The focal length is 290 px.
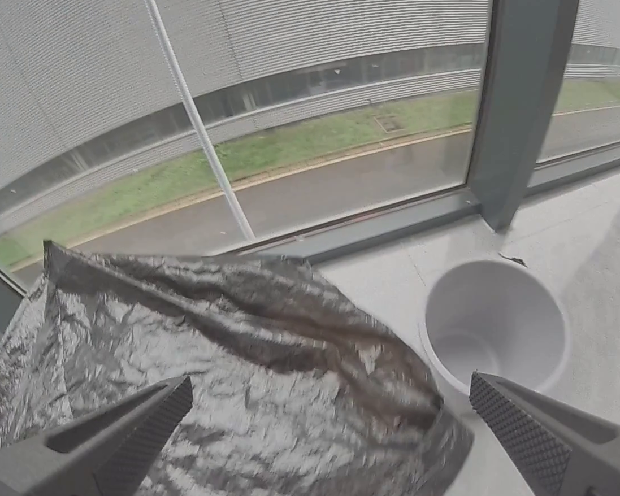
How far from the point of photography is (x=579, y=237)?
0.65 m

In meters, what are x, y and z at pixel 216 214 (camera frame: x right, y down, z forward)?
(-0.227, -0.080, 0.695)

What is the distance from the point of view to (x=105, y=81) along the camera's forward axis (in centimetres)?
41.5

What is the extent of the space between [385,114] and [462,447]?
2.055 ft

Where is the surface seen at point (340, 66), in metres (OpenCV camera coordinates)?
(0.055, -0.346, 0.500)

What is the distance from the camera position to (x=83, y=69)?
1.264 ft

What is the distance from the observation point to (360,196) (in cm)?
75.6

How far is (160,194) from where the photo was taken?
61.6cm

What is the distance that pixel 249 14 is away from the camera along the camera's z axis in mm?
398

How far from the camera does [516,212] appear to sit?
0.76m

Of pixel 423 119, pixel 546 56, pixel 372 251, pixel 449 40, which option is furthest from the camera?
pixel 372 251

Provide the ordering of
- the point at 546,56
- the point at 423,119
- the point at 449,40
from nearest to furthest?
1. the point at 546,56
2. the point at 449,40
3. the point at 423,119

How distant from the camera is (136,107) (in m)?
0.47

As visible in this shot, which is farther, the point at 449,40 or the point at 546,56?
the point at 449,40

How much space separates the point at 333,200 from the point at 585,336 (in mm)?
707

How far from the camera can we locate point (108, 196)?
1.914 feet

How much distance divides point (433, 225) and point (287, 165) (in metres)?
0.43

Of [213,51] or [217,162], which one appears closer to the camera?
[213,51]

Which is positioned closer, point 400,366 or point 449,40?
point 400,366

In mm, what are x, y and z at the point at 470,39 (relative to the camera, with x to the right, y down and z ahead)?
(341, -446, 485)

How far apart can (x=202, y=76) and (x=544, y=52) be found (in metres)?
0.63

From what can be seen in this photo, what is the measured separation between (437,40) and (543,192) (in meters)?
0.64

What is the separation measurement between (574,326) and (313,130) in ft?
2.47
